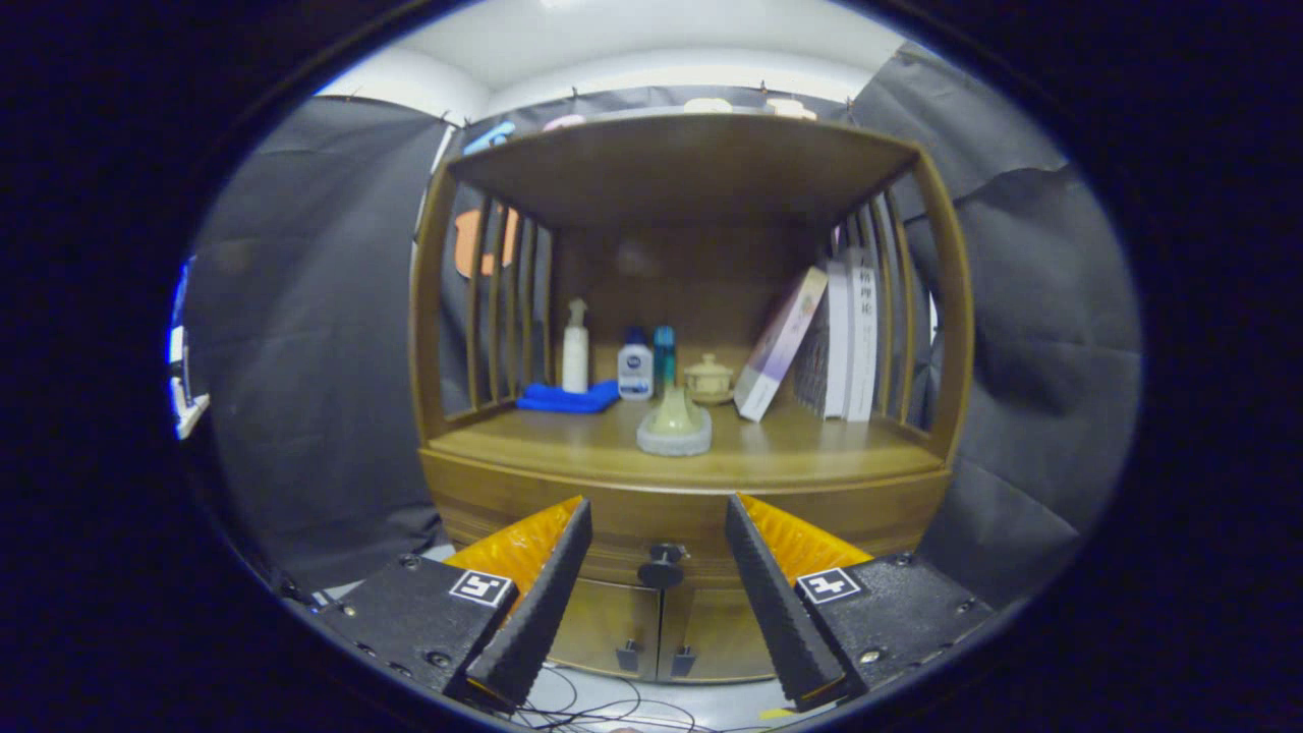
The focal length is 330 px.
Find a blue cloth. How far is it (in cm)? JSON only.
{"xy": [545, 398], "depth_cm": 46.9}
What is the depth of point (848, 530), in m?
0.22
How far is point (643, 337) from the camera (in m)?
0.55
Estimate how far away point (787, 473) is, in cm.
24.6
